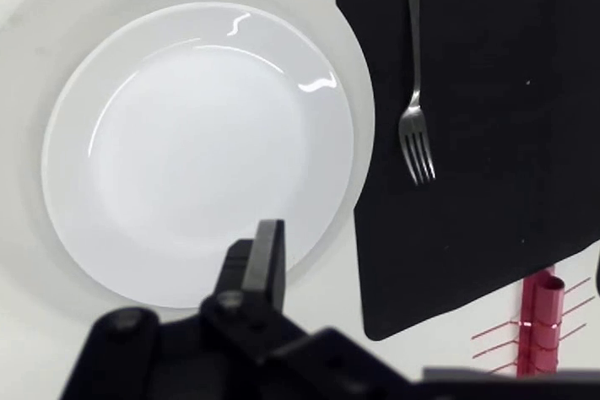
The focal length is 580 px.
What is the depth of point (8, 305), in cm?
33.9
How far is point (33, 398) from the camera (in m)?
0.365
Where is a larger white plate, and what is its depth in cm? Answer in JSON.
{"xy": [2, 121], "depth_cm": 29.2}
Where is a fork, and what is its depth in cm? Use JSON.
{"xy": [415, 36], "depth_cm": 41.0}
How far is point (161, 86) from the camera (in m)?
0.333
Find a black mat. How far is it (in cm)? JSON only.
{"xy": [521, 36], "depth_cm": 46.5}
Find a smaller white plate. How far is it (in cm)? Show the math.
Pixel: (197, 145)
Edge pixels: (48, 213), (341, 86)
Size in pixels = sqrt((341 - 48)^2 + (213 - 86)^2) = 319 px
Physical size ≈ 19.0 cm
Distance = focal length * physical size / size in pixels = 580 * 19.0 / 319 = 34.5 cm
